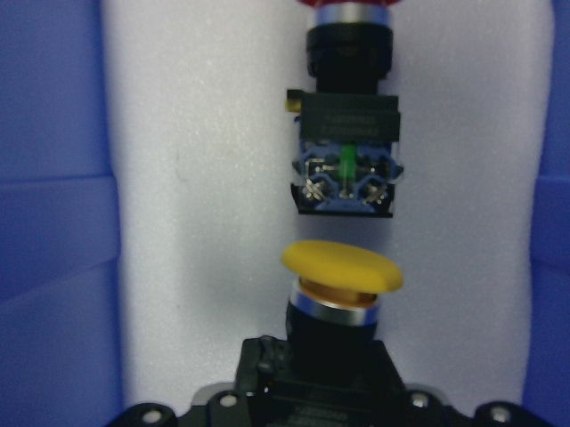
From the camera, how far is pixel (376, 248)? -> about 17.0 cm
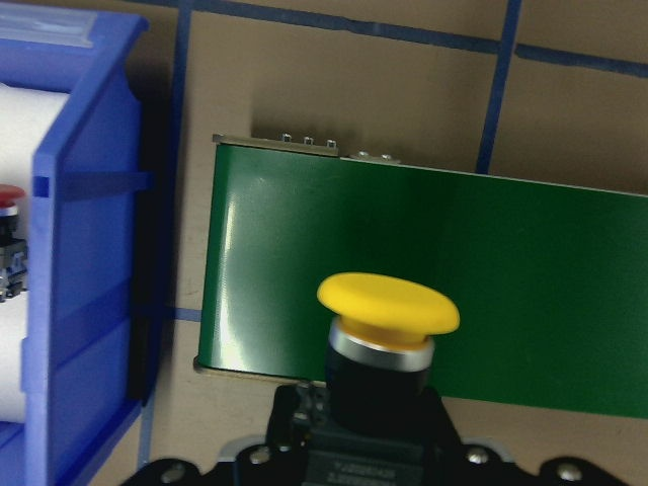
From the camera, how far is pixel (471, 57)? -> about 34.8 cm
